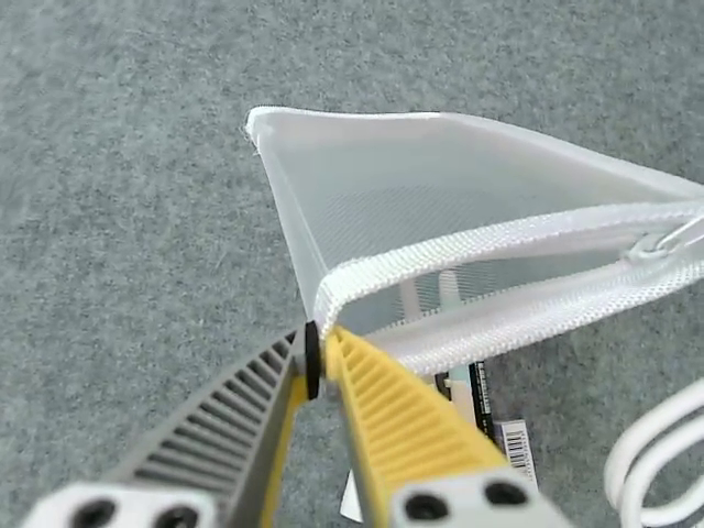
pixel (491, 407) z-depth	29 cm
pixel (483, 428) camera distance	28 cm
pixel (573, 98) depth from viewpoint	36 cm
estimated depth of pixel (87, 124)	27 cm
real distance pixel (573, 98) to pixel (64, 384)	37 cm
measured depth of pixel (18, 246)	25 cm
